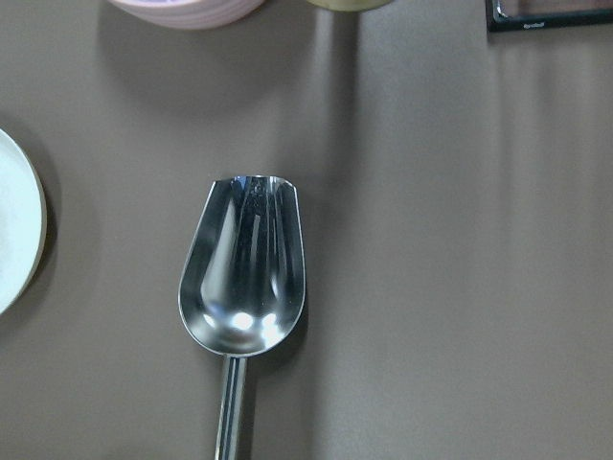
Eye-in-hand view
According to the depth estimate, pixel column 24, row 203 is 0.392 m from the camera.
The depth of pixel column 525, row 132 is 0.358 m.
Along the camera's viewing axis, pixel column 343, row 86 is 0.377 m out.
